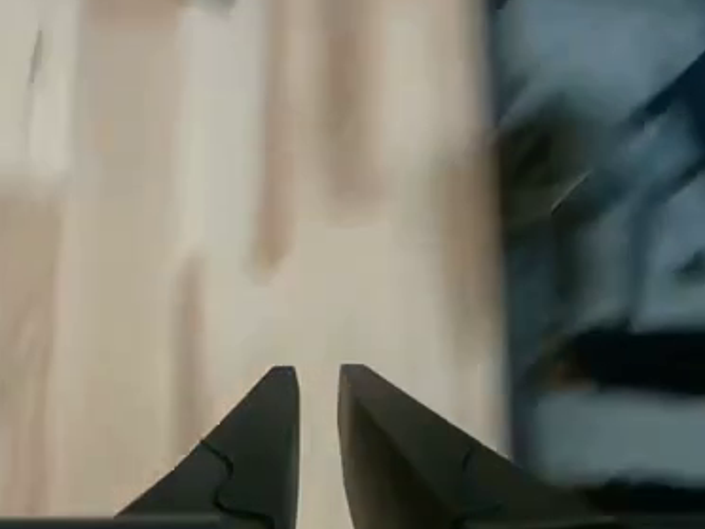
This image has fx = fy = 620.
Seen from the camera, the point at x=290, y=154 lies at a depth of 26.4 cm.
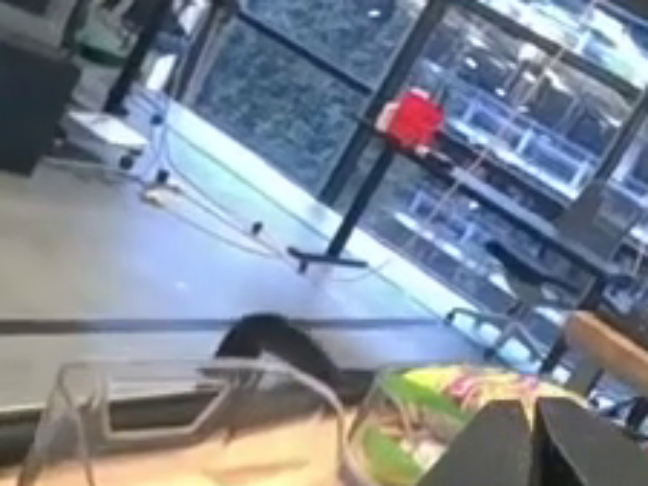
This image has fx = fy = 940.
Seen from the camera, the point at x=73, y=182 lies at a depth of 407.5 cm.
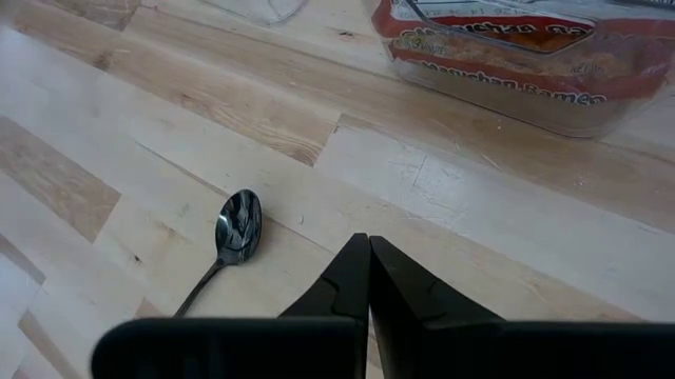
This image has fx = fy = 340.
Seen from the camera, the point at x=354, y=290 lies at a depth of 6.8 cm.
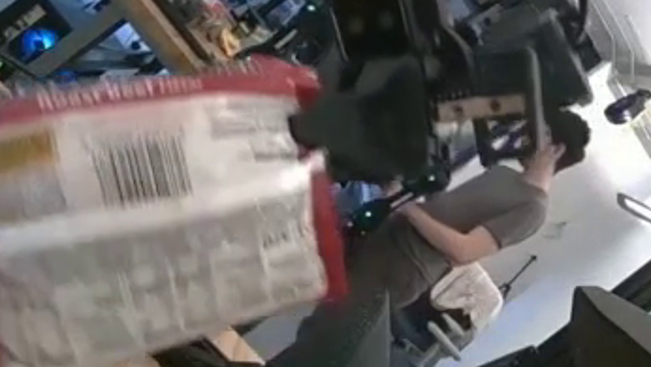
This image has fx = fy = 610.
Seen from the camera, the point at x=633, y=243 lies at a depth of 460.9 cm.
